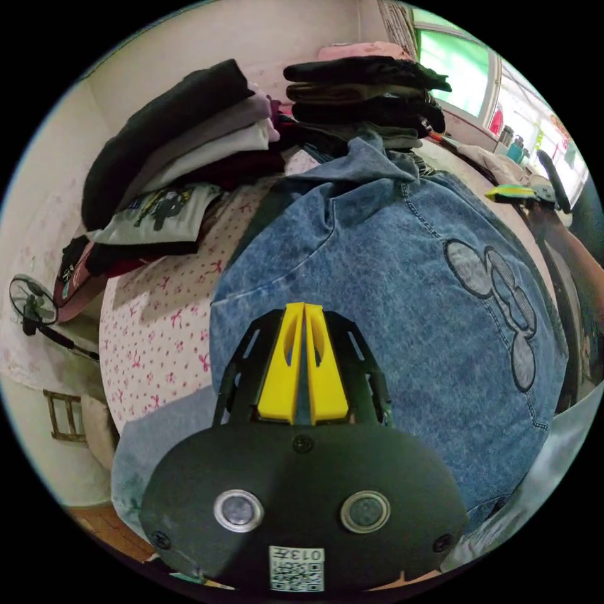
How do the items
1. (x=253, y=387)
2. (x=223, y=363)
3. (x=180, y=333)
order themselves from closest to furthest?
(x=253, y=387) → (x=223, y=363) → (x=180, y=333)

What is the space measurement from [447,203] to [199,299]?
1.532 feet

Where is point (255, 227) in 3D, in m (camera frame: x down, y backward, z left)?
(-0.121, -0.248, 0.074)

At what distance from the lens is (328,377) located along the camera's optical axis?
0.073m

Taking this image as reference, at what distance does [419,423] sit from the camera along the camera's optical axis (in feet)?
0.459

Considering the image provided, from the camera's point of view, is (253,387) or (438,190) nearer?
(253,387)

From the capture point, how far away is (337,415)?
6.0 cm

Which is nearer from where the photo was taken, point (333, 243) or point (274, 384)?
point (274, 384)

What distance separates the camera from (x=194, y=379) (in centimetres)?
18.6

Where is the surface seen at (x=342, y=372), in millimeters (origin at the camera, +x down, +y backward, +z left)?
(29, -75, -17)

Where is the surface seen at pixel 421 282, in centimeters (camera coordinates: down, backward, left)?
(-3.1, -19.2, -14.9)

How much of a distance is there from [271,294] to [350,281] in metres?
0.093

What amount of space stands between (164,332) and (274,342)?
0.229 metres

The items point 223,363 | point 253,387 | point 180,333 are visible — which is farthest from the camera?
point 180,333

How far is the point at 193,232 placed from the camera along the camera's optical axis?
0.203 meters

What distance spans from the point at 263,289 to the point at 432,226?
275 mm

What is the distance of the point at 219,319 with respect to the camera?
0.173 m

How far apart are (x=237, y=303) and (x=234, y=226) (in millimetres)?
164

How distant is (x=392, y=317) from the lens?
0.178 meters

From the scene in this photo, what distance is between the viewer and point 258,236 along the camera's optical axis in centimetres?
19.9

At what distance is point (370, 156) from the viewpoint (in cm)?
20.1

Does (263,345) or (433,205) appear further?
(433,205)

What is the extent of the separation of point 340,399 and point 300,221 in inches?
8.28
